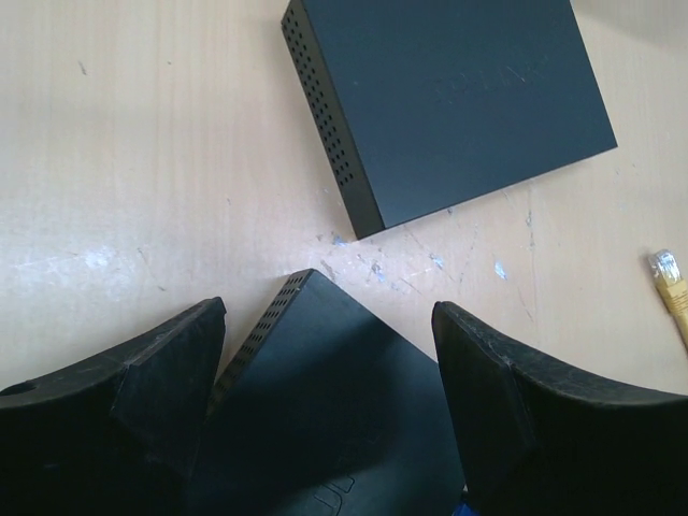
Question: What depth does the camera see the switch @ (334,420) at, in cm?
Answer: Approximately 14.4 centimeters

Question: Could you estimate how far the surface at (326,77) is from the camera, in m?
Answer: Approximately 0.157 meters

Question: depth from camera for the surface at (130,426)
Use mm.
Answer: Approximately 86 millimeters

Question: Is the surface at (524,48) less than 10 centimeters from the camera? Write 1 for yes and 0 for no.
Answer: 0

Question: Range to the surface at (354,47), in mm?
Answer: Approximately 160 millimeters

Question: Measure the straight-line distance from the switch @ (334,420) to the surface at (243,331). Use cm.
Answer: Approximately 4.6 centimeters

